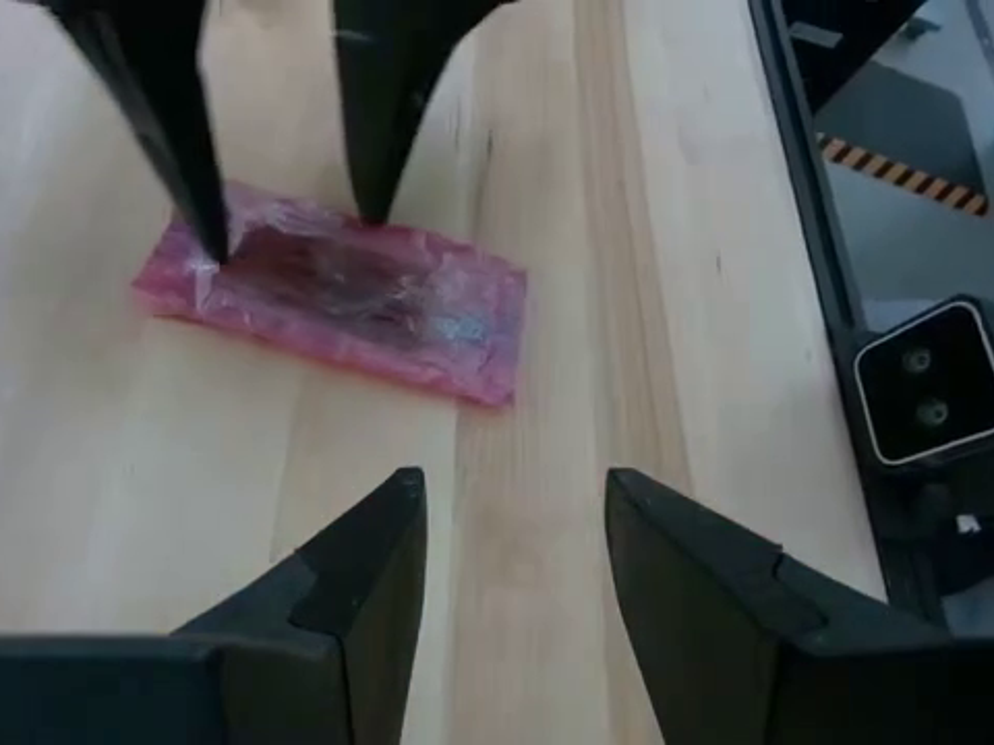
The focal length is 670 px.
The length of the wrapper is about 111 millimeters.
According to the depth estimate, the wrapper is 205 millimeters from the camera.
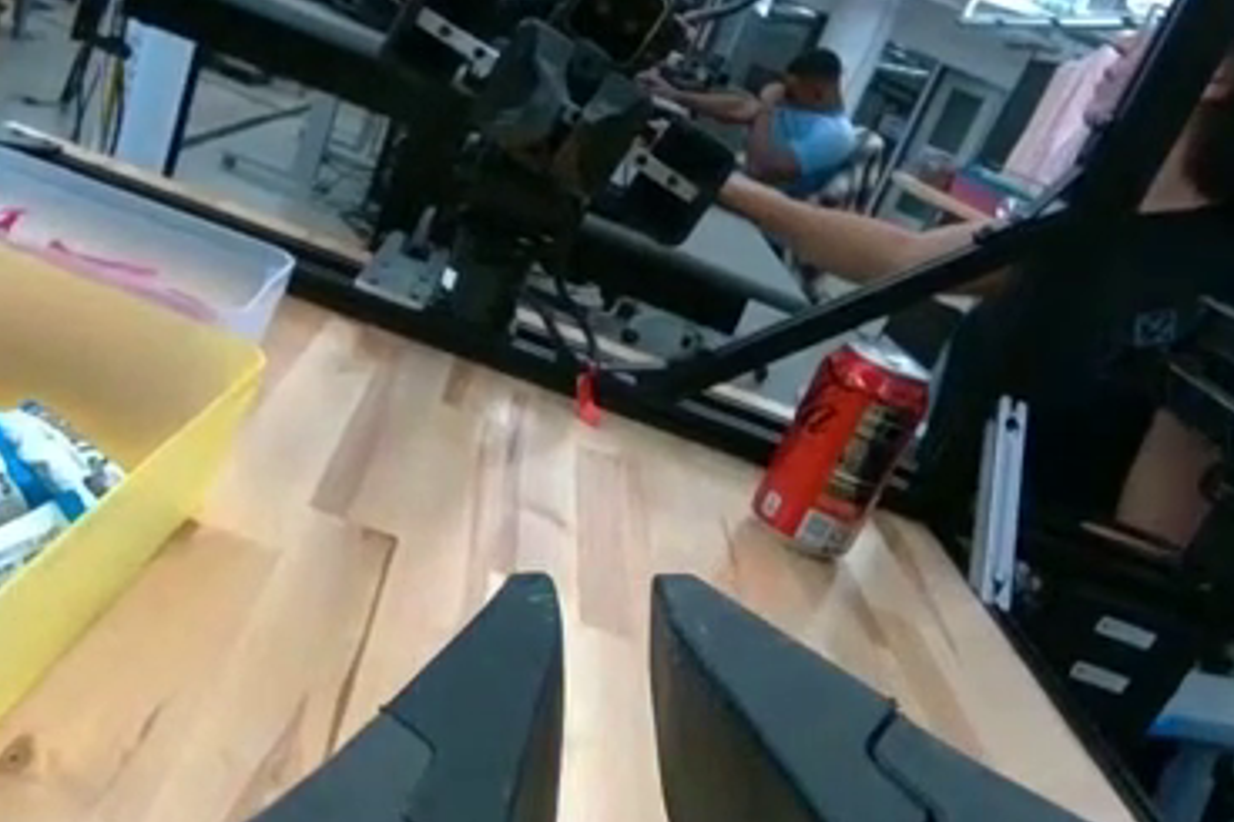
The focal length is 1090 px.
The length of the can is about 127 millimeters.
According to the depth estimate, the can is 608 millimeters from the camera.
